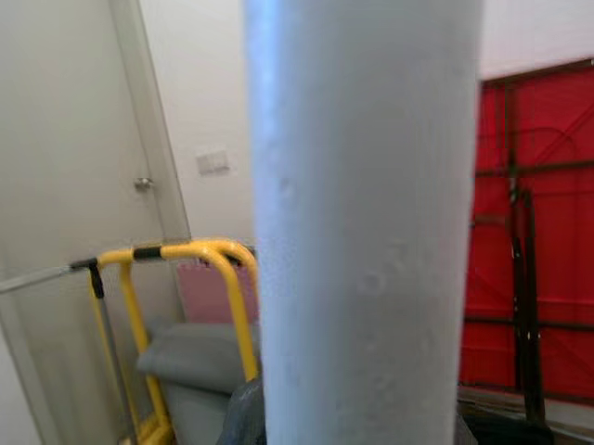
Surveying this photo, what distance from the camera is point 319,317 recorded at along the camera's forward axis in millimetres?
48

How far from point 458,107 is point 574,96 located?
990 mm

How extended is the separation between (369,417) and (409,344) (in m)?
0.011

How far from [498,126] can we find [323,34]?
982 millimetres

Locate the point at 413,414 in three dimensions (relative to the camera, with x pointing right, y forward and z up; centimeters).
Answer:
(1.5, 5.0, -2.6)

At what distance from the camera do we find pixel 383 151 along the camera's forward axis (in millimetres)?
43

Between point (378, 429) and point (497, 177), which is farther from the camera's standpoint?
point (497, 177)

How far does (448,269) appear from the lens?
4.9cm

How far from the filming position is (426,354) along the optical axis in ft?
0.160

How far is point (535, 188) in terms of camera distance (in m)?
0.895

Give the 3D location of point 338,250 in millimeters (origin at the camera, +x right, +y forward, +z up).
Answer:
(5, 45, -4)

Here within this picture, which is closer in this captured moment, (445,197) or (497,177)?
(445,197)

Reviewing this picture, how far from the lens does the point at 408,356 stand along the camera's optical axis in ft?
0.157

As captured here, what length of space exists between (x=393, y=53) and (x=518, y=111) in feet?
3.216

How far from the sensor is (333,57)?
4.2cm

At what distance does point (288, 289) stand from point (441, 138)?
2.7 centimetres

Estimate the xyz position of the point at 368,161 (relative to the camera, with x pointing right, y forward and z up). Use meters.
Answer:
(0.008, 0.043, 0.007)

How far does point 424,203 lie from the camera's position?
4.5 centimetres

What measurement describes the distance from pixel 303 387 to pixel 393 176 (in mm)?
31

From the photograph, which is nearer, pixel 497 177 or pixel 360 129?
pixel 360 129

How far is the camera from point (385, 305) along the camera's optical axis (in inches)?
1.81
